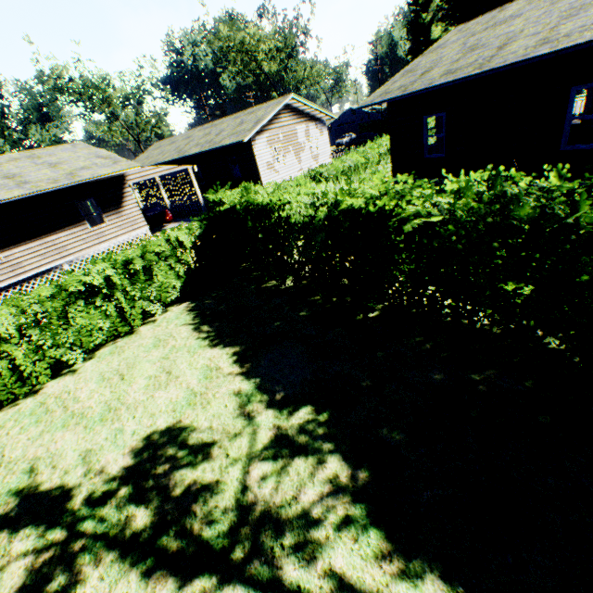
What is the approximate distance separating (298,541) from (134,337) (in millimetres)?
7434

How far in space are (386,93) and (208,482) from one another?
14884 mm

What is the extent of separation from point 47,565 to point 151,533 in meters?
1.42

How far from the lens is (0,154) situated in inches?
2525

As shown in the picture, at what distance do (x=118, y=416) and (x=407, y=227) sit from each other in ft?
21.7

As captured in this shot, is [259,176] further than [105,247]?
Yes

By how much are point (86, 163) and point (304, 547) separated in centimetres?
2082

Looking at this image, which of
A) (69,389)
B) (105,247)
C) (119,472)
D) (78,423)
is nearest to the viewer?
(119,472)

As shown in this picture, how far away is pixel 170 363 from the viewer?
289 inches

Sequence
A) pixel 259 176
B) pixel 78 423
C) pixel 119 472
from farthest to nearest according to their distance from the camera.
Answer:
pixel 259 176
pixel 78 423
pixel 119 472

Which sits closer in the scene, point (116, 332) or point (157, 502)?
point (157, 502)

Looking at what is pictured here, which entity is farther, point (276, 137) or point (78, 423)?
point (276, 137)

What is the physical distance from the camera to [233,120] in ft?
84.2

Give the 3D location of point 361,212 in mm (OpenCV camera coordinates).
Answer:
(1156, -1484, 5246)

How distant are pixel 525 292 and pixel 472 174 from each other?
236cm

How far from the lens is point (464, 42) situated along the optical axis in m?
11.8

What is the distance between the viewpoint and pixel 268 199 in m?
7.41

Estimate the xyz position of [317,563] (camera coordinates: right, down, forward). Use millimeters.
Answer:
(236, 3020, 3350)

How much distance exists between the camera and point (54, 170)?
15758 mm

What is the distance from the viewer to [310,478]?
4.18 m

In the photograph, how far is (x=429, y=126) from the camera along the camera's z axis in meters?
26.8

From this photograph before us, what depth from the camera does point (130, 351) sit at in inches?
326

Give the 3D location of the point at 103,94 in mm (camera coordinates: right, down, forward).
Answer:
(-30298, -31751, 46500)
